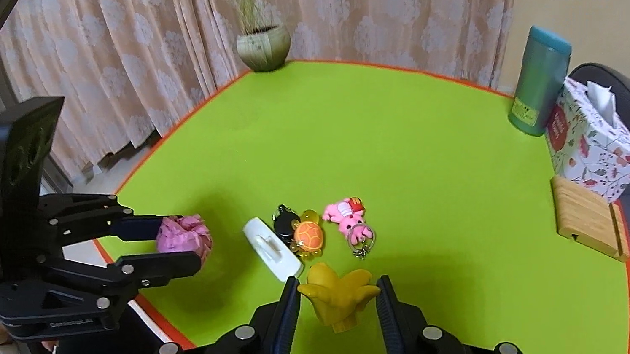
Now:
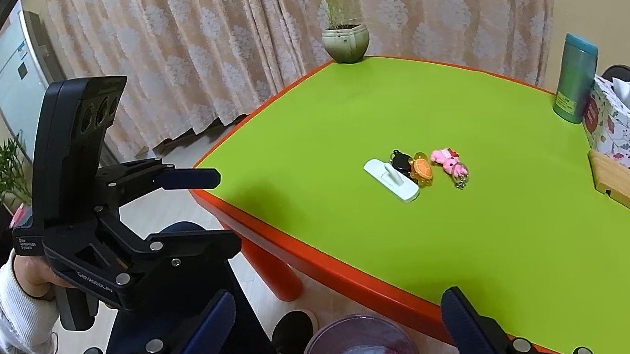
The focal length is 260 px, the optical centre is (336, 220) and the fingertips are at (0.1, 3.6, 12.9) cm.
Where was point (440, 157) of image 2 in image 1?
[336, 215]
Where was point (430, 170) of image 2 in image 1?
[318, 237]
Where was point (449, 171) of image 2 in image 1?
[346, 236]
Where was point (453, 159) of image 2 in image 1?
[354, 216]
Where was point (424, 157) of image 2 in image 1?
[313, 217]
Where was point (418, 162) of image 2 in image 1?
[301, 227]
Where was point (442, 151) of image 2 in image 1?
[340, 205]
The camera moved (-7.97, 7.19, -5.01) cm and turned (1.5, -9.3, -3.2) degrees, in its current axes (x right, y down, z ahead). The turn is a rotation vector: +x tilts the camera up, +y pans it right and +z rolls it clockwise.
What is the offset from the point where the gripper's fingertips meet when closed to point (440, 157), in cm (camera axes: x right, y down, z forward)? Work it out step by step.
Same point in image 1: (336, 215)
Lens distortion: too large to triangulate
Depth by eye: about 26.7 cm
Right of the camera: about 11.5 cm
Down from the camera: about -7.0 cm
From the fingertips = (right, down, depth) - fingertips = (11.5, -7.0, 26.7) - (0.1, 3.6, 12.9) = (11.4, -10.6, 13.8) cm
Between the fingers? no
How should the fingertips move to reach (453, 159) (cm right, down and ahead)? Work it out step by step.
Same point in image 1: (354, 216)
Lens distortion: too large to triangulate
Depth by eye: about 25.8 cm
Right of the camera: about 12.8 cm
Down from the camera: about -6.7 cm
From the fingertips = (right, down, depth) - fingertips = (12.8, -6.7, 25.8) - (0.1, 3.6, 12.9) = (12.7, -10.3, 12.9) cm
Between the fingers? no
